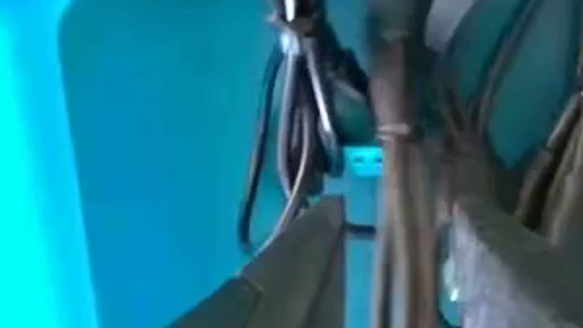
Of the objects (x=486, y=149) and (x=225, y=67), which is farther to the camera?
(x=225, y=67)

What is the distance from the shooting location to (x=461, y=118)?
0.154 metres

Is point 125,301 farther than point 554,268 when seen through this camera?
Yes

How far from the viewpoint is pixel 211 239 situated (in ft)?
0.659

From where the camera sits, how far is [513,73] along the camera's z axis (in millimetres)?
158

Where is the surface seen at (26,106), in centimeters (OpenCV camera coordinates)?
(-8.0, -1.8, 20.0)

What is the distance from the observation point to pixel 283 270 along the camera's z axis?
76 millimetres

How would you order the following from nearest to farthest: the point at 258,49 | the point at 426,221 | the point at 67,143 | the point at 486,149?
the point at 426,221
the point at 486,149
the point at 258,49
the point at 67,143

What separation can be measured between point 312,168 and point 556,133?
0.195 feet

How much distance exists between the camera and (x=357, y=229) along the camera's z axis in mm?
166

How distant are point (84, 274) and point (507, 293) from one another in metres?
0.165

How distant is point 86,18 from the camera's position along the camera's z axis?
0.210m

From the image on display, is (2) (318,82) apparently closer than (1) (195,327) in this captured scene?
No

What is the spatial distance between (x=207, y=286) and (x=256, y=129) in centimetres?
5.2

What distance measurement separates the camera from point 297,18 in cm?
12.5

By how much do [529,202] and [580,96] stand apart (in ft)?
0.093

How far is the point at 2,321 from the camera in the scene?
0.189 metres

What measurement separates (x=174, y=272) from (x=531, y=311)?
15.0cm

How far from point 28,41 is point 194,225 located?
0.077 m

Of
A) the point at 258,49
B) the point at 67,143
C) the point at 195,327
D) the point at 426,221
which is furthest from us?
the point at 67,143

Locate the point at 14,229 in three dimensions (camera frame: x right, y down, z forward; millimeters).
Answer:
(-80, 19, 194)

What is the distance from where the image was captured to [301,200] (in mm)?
154

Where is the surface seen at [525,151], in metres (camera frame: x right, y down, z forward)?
(0.059, -0.003, 0.155)
